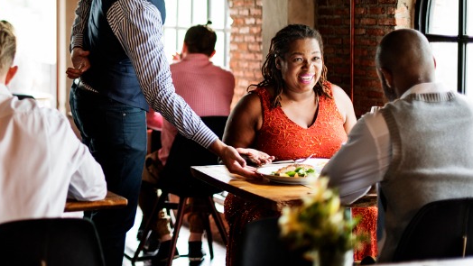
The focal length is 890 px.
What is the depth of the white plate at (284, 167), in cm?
337.7
